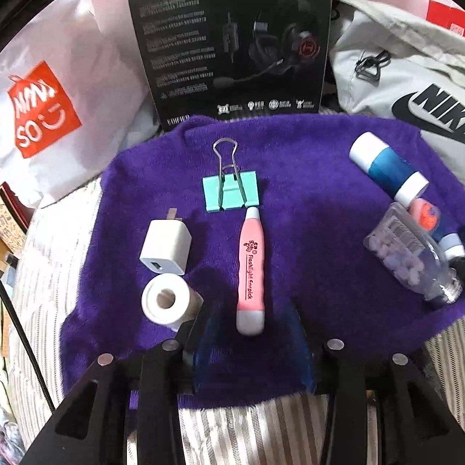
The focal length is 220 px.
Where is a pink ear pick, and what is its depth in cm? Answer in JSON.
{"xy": [252, 270], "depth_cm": 13.4}
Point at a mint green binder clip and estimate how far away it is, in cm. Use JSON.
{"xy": [232, 195], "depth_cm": 16.6}
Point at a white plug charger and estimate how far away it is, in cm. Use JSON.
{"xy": [166, 247], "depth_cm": 12.8}
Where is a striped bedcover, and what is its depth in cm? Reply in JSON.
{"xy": [256, 429], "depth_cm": 10.1}
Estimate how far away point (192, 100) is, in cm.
21.3
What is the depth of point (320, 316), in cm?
13.0
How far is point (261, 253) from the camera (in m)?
0.14
